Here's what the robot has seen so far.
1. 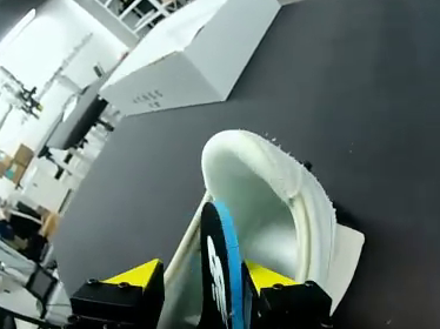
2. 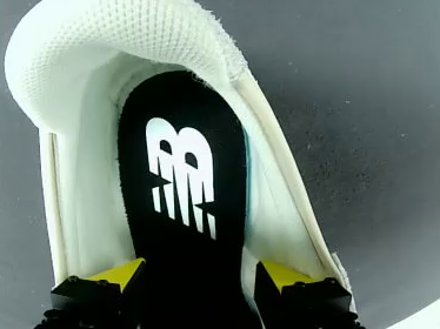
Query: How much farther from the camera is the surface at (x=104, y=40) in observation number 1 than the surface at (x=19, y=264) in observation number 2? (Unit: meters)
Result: 3.91 m.
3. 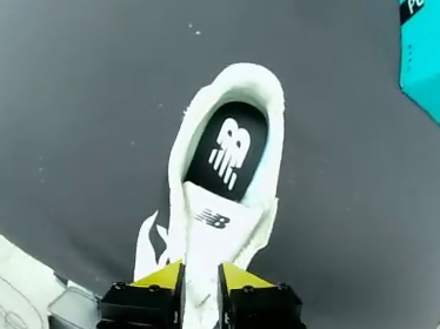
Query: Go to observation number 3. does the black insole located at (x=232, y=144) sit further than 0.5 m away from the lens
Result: No.
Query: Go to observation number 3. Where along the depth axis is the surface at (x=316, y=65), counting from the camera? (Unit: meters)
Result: Approx. 0.28 m.
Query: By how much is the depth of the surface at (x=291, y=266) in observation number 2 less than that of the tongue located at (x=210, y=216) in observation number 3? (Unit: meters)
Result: 0.07 m.
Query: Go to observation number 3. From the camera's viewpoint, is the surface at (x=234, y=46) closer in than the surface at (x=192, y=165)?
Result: No.
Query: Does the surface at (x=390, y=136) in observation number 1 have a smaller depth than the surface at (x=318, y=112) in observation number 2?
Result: No.
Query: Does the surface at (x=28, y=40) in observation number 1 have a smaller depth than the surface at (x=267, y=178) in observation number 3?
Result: No.
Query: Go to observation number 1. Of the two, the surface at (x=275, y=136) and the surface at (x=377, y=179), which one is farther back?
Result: The surface at (x=275, y=136).
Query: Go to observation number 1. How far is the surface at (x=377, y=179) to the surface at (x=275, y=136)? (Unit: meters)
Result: Approx. 0.12 m.
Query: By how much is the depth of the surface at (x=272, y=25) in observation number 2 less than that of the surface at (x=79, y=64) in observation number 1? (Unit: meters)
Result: 3.69 m.
